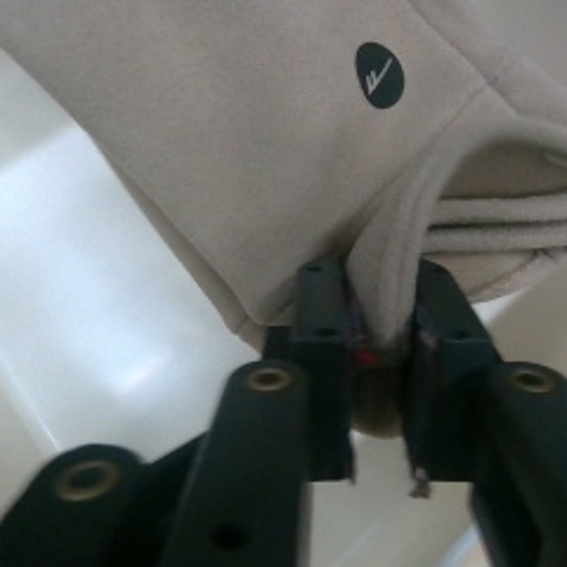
[INFO] the round dark logo real width: 0.01 m
